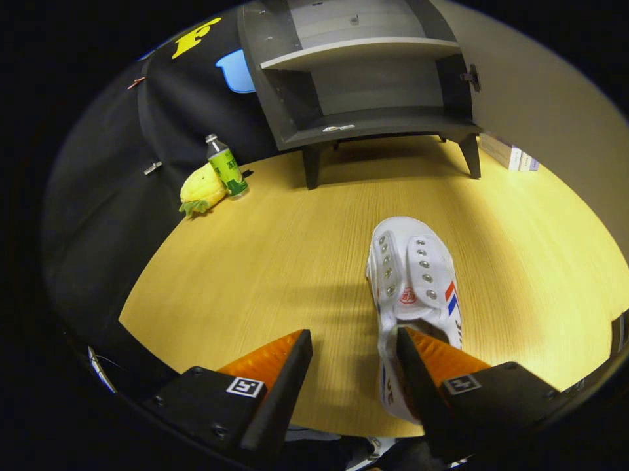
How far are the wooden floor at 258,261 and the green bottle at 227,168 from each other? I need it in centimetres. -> 31.3 centimetres
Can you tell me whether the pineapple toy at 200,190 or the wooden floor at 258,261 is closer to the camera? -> the wooden floor
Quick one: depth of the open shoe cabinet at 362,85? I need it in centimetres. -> 43.7 centimetres
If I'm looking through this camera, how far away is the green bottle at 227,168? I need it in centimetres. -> 49.1 centimetres
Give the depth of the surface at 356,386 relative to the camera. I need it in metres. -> 0.153 metres
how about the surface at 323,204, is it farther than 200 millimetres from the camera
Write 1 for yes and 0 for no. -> 1
